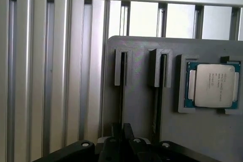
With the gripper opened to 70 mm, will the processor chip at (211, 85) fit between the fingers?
Yes
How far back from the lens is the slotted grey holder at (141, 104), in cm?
Approximately 17.4 cm
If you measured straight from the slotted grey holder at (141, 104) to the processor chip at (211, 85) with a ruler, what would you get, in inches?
Approximately 2.7 in
